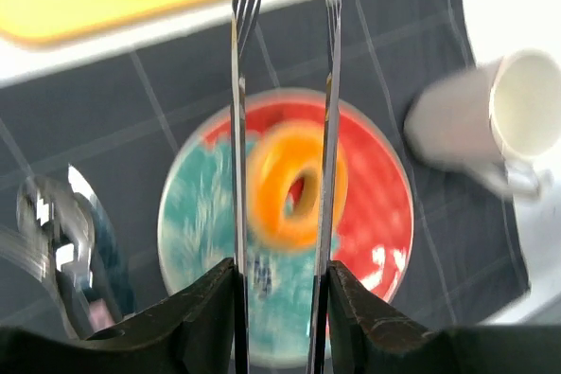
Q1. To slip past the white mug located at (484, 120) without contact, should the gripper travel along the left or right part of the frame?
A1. left

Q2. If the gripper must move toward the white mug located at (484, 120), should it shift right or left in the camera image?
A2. right

